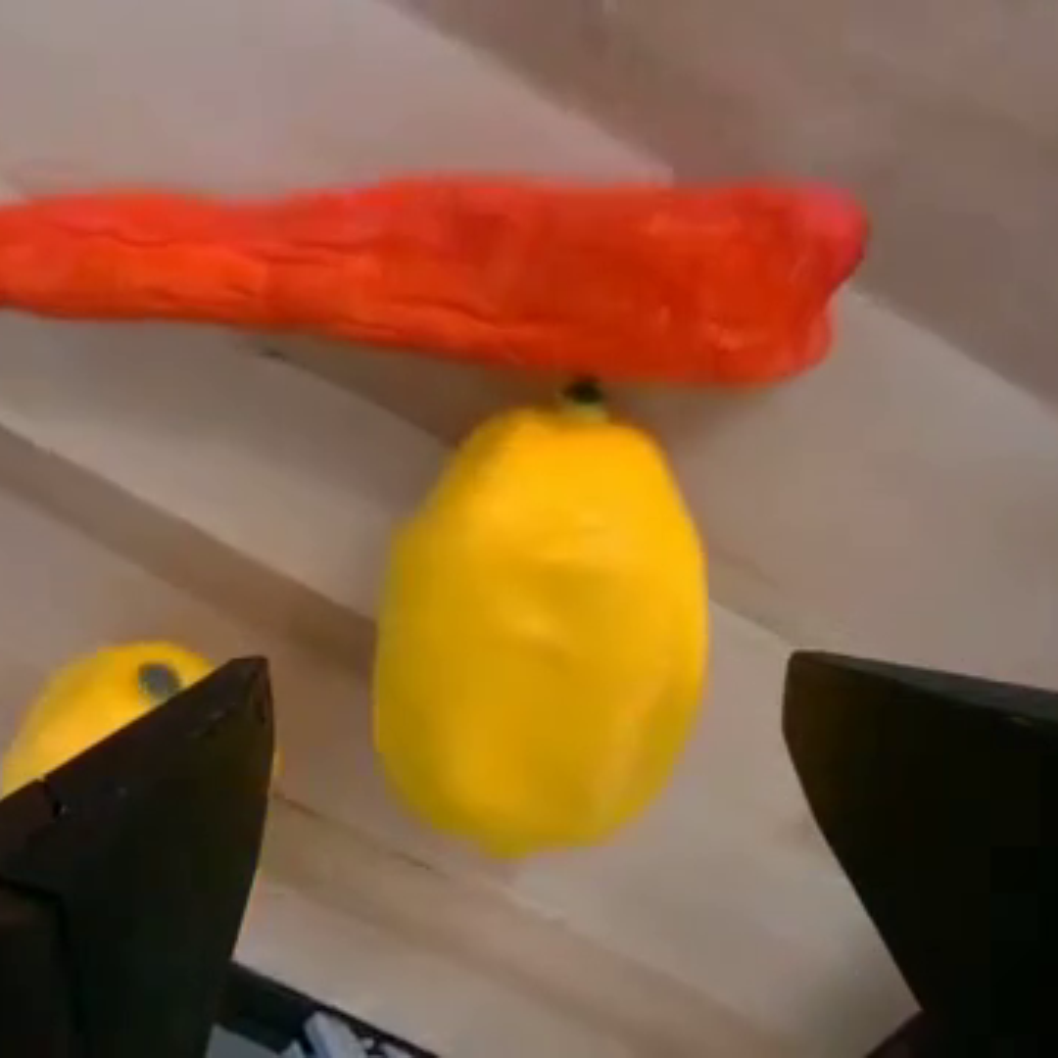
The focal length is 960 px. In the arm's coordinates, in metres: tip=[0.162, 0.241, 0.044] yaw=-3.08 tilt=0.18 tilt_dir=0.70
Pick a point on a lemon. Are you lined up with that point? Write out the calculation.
Lemon: at (536, 624)
Spot straight below the gripper: (544, 622)
Error right in the image ≈ -0.001 m
Error up in the image ≈ 0.000 m
Image right, in the arm's axes = (cos(yaw), sin(yaw)) = (cos(-3.08), sin(-3.08)) = (-0.998, -0.062)
Image up, in the arm's axes = (-sin(yaw), cos(yaw)) = (0.062, -0.998)
Move = error right * image right + error up * image up = -0.001 * (-0.998, -0.062) + 0.000 * (0.062, -0.998) = (0.001, 0.000) m
Target = tip + move = (0.162, 0.241) + (0.001, 0.000) = (0.163, 0.241) m
Length of the move = sqrt(0.001^2 + 0.000^2) = 0.001 m
Lined up (within 0.02 m)? 0.001 < 0.02, so yes
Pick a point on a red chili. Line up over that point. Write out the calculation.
Red chili: at (365, 277)
Spot straight below the gripper: (544, 622)
Error right in the image ≈ -0.027 m
Error up in the image ≈ 0.040 m
Image right, in the arm's axes = (cos(yaw), sin(yaw)) = (cos(-3.08), sin(-3.08)) = (-0.998, -0.062)
Image up, in the arm's axes = (-sin(yaw), cos(yaw)) = (0.062, -0.998)
Move = error right * image right + error up * image up = -0.027 * (-0.998, -0.062) + 0.040 * (0.062, -0.998) = (0.029, -0.038) m
Target = tip + move = (0.162, 0.241) + (0.029, -0.038) = (0.191, 0.203) m
Length of the move = sqrt(0.029^2 + (-0.038)^2) = 0.048 m
Already lined up (within 0.02 m)? 0.048 >= 0.02, so no
